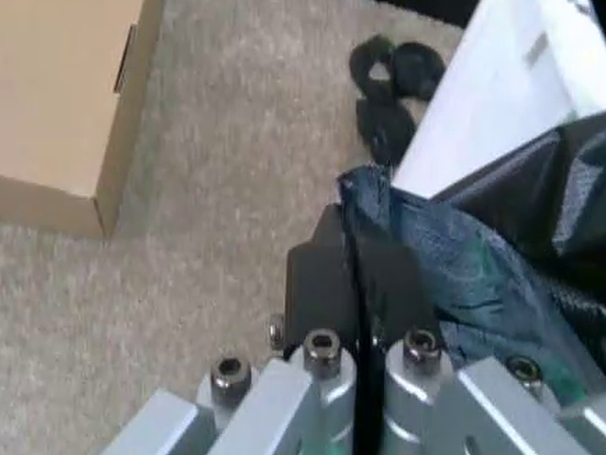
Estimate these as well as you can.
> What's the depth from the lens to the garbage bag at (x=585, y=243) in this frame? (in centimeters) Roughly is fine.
11 cm.
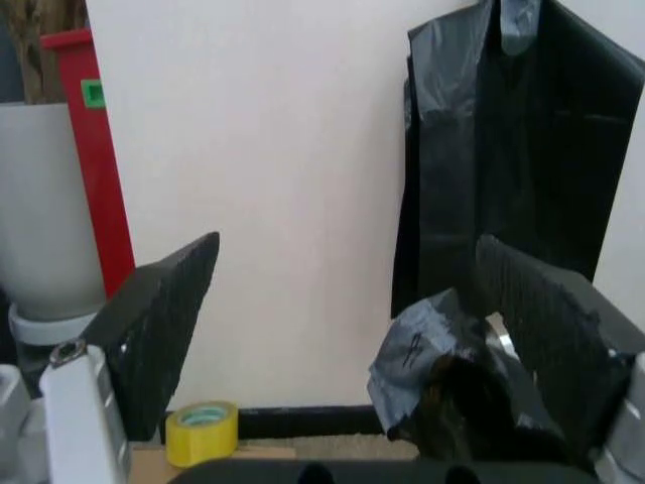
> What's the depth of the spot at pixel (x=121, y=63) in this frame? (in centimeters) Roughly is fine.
50 cm.
